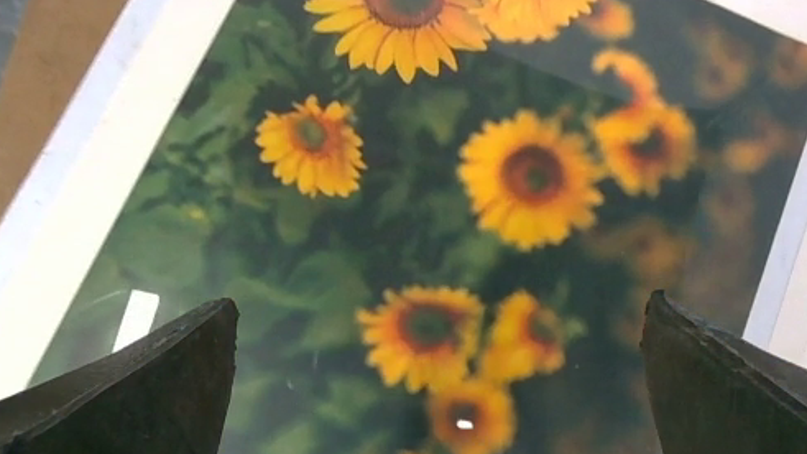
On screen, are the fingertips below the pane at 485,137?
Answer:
Yes
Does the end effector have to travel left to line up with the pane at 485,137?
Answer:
No
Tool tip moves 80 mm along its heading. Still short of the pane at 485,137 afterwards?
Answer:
Yes
